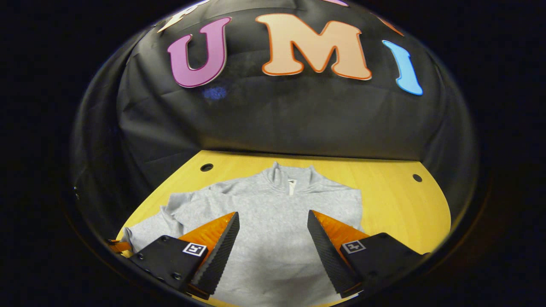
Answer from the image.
Work out how far the spot at column 206, row 194 is from the camera's viewpoint. (in m)

0.336 m

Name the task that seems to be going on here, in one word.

Folding

Of the grey zip-neck sweatshirt at column 273, row 221 and the spot at column 356, row 123, which is a longer way from the camera?

the spot at column 356, row 123

which of the spot at column 366, row 236 and the spot at column 306, row 88 does the camera see from farther away

the spot at column 306, row 88

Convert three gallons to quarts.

12 quarts

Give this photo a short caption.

Gripper above a grey garment

Need the camera-distance difference: the spot at column 322, row 193 minus the spot at column 298, row 217. (in m)

0.051 m

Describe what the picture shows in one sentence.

A two-jawed gripper reaches over a grey long-sleeved top with a collar, spread on a yellowish wooden table in front of a black cloth with colourful letters on it.

